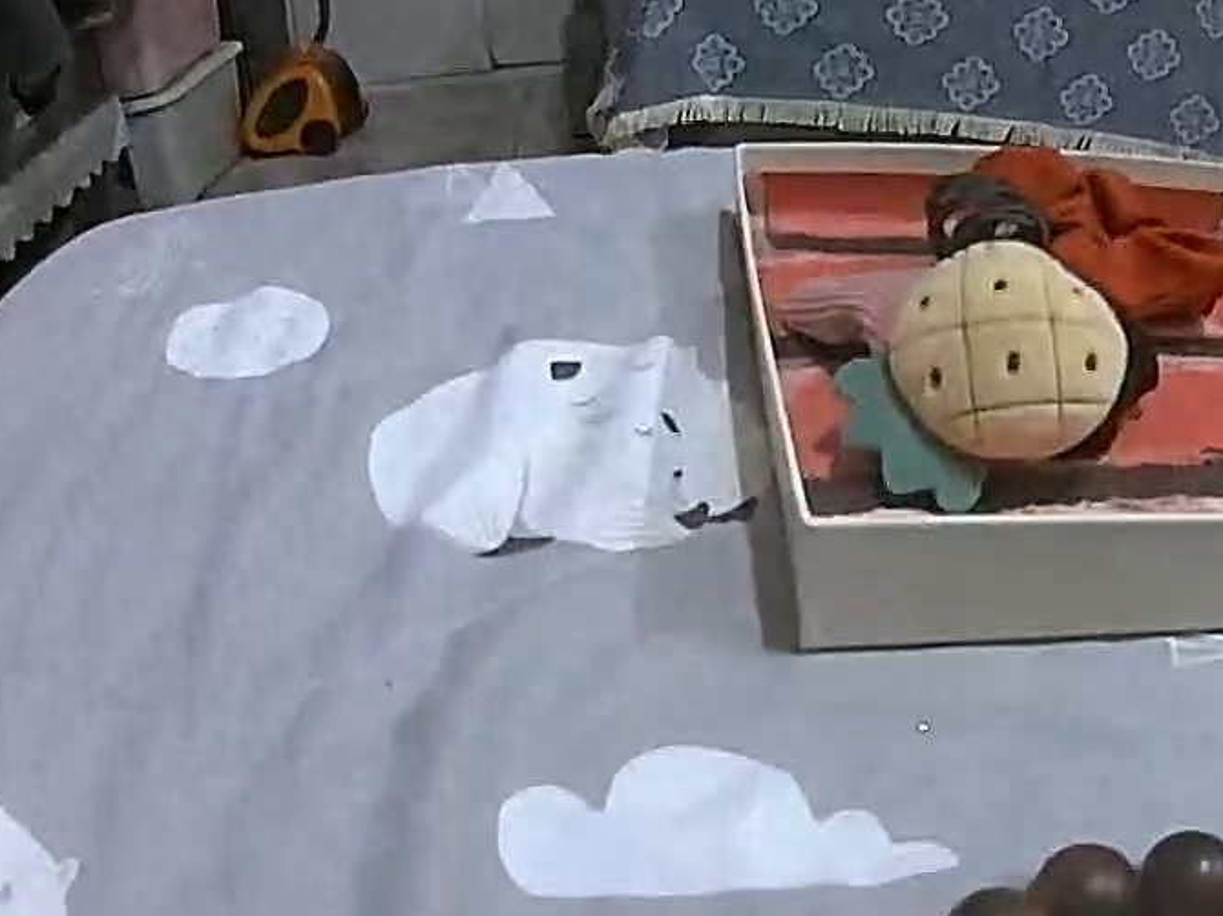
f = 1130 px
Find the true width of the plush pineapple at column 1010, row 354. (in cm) 6.3 cm.
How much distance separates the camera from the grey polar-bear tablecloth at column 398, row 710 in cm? 22.8 cm.
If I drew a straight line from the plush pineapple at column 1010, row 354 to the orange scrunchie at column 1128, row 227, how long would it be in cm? 14.8 cm.
